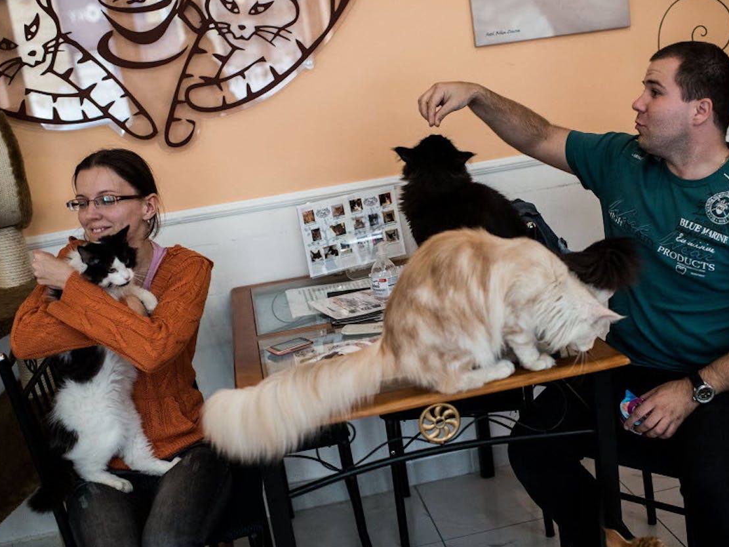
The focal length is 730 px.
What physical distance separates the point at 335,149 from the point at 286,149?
0.16 m

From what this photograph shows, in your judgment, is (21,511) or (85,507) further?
(21,511)

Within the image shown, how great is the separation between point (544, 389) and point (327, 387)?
847 mm

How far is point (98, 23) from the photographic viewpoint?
2.28m

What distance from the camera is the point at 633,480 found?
2.49 m

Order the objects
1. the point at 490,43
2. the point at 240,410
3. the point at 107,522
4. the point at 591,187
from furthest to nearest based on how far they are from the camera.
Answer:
the point at 490,43
the point at 591,187
the point at 107,522
the point at 240,410

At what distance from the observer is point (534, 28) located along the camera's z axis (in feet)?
7.99

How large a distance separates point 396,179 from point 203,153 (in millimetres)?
641

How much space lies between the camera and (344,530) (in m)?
2.50

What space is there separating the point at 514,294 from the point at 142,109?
1505 mm

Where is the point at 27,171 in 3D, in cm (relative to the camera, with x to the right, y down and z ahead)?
(-105, -32, 235)

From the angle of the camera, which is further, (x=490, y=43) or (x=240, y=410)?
(x=490, y=43)

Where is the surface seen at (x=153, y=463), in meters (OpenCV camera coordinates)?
(-0.50, 0.45, 1.76)

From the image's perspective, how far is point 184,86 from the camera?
2.35 m

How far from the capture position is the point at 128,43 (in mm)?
2304

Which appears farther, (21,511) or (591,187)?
(21,511)

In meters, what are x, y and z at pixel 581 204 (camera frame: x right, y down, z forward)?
(0.79, -0.25, 2.61)

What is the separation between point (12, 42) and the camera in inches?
89.0

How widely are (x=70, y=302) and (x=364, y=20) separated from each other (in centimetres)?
132

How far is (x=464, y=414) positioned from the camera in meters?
1.93

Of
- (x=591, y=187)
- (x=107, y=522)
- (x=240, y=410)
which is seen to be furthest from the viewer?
(x=591, y=187)

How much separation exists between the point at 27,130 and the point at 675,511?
217 cm

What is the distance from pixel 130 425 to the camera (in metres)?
1.76
